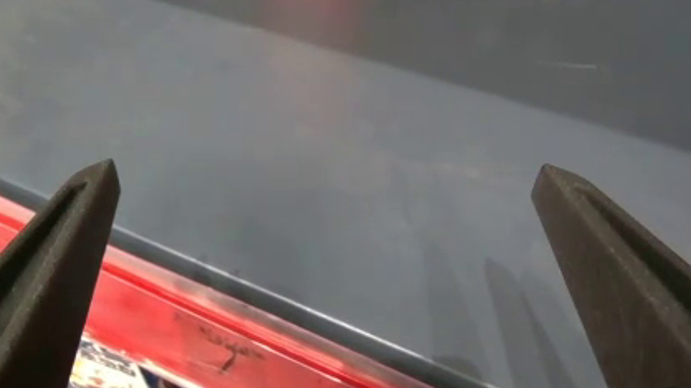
(1) Locate the can with one point. Don't guess: give "null" if it isn't shown.
Solution: null
(2) Find a grey shelf. Give the pixel, then the depth in cm. Don't guess: give "null" if it isn't shown.
Solution: column 313, row 81, 27.1 cm
(3) Tell me the distance from the viewpoint to the surface at column 347, row 52. Measure in cm.
Solution: Around 29.0 cm.
